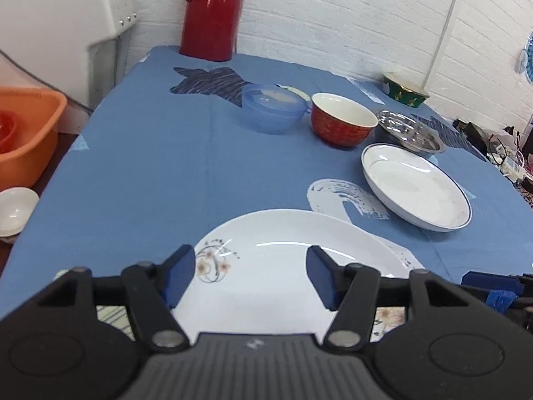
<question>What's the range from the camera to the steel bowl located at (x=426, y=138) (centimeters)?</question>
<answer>49.0 centimeters</answer>
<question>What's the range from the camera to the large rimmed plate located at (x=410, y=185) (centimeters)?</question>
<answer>39.7 centimeters</answer>
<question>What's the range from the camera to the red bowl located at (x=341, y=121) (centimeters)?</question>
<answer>40.1 centimeters</answer>
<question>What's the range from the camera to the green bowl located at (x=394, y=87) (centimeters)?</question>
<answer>79.2 centimeters</answer>
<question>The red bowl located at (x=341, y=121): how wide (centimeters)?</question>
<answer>9.0 centimeters</answer>
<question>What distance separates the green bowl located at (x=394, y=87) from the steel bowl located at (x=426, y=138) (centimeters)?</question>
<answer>36.9 centimeters</answer>
